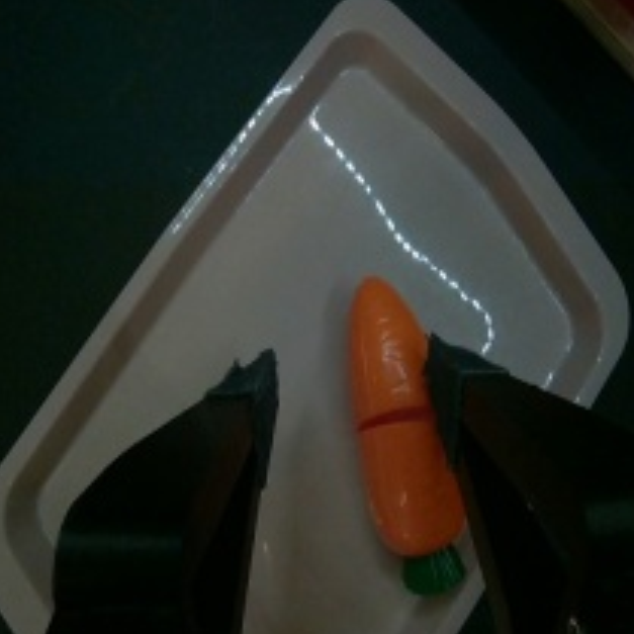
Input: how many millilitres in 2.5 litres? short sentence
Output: 2.5 litres is 2500 millilitres.
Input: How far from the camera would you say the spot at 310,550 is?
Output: The spot at 310,550 appears at a camera distance of 16.8 centimeters.
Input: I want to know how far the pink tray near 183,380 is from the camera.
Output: The distance between the lens and the pink tray near 183,380 is 17.3 centimeters.
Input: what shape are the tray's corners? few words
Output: Rounded corners
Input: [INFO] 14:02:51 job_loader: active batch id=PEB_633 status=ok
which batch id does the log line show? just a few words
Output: PEB_633
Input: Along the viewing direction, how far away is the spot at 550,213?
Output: The spot at 550,213 is at a depth of 17.2 centimeters.
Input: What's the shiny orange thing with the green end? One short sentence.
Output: It's a toy carrot.
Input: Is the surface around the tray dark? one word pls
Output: Yes
